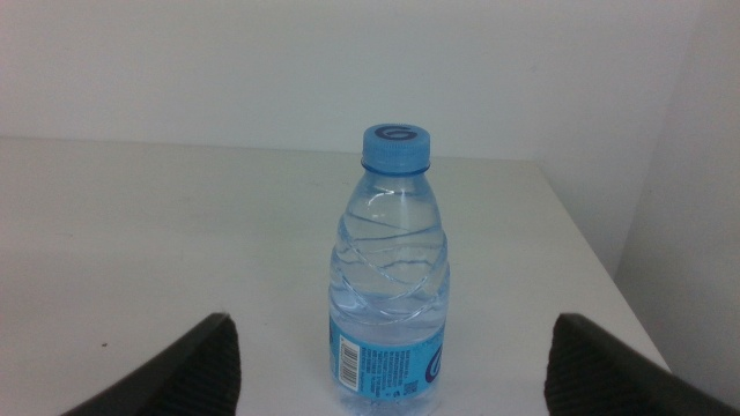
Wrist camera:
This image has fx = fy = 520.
Operator: From where this photo was taken, how far away is the blue cap seen at (x=397, y=142)?
Robot: Approximately 23.1 centimeters.
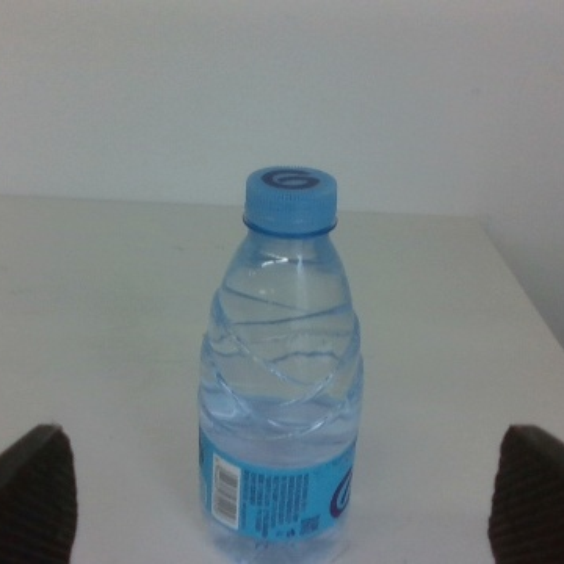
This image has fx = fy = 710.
Operator: From where this photo was taken, how far away is the blue cap seen at (x=289, y=190)?
Robot: Approximately 22.9 centimeters.
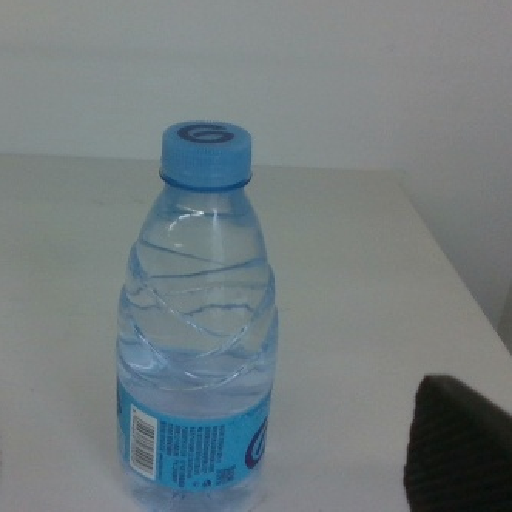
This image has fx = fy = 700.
Operator: From where this photo was taken, how far away is the blue cap seen at (x=204, y=147)?
Robot: Approximately 23.0 centimeters.
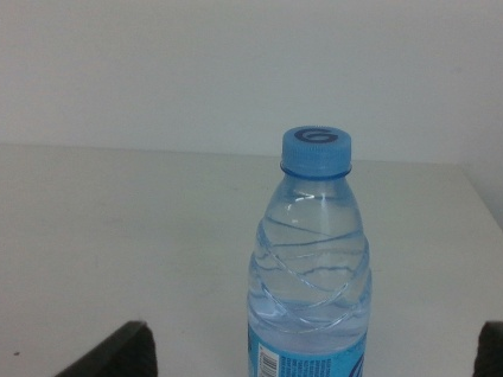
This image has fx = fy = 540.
Operator: From where this photo was taken, how far away is the bottle seen at (x=310, y=278)?
Robot: Approximately 24.3 centimeters.
